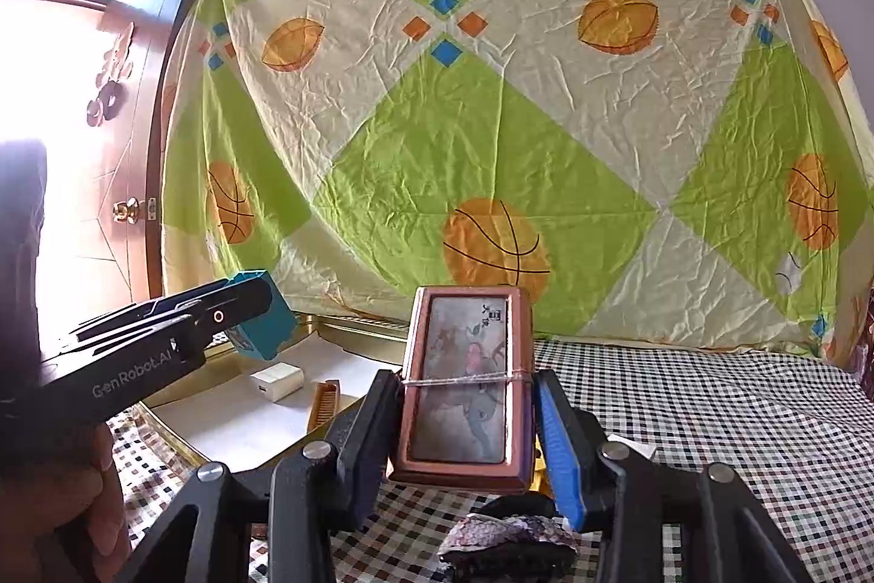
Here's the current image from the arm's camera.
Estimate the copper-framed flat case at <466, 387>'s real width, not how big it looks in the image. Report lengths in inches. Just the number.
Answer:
1.5
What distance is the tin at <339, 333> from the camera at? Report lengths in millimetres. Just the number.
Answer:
462
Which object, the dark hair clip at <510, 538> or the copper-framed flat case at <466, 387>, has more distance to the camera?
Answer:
dark hair clip
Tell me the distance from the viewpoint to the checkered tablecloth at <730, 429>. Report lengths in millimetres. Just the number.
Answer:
279
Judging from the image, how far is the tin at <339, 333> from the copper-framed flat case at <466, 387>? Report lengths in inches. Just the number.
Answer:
15.3
